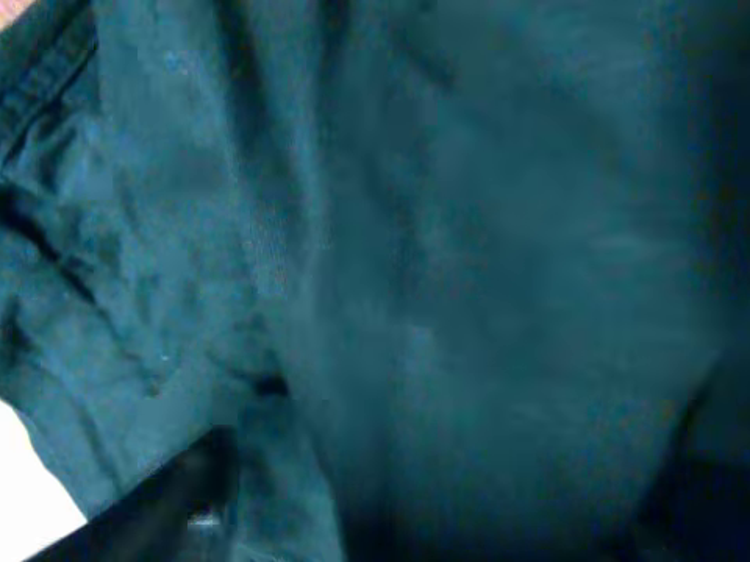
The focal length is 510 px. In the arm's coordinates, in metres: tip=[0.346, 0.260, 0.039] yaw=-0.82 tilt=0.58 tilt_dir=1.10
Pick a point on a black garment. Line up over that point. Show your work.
Black garment: pixel (455, 211)
Going straight down, the gripper lands at: (405, 440)
Offset right in the image ≈ 0.010 m
Offset up in the image ≈ 0.058 m
Image right, in the arm's axes = (cos(yaw), sin(yaw)) = (cos(-0.82), sin(-0.82)) = (0.682, -0.731)
Image up, in the arm's axes = (-sin(yaw), cos(yaw)) = (0.731, 0.682)
Move = offset right · image right + offset up · image up = 0.010 · (0.682, -0.731) + 0.058 · (0.731, 0.682) = (0.049, 0.032) m
New position = tip + move = (0.346, 0.260) + (0.049, 0.032) = (0.395, 0.292) m
Distance to move = √(0.049² + 0.032²) = 0.059 m
Already lined up (within 0.02 m)? 0.059 ≥ 0.02, so no
